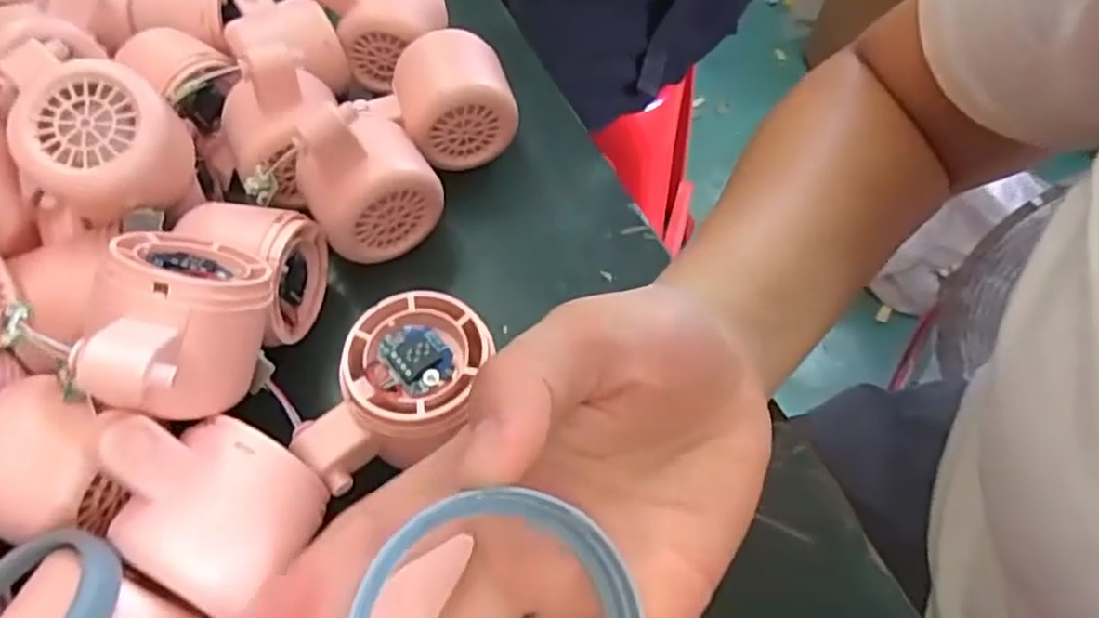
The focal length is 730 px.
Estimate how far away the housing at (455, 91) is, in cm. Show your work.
Edge pixels: (455, 28), (455, 171)
Real span ~ 7.5 cm
Span in the image = 171 - 28 = 143 px
Depth = focal length * real span / span in the image = 730 * 7.5 / 143 = 38.3 cm
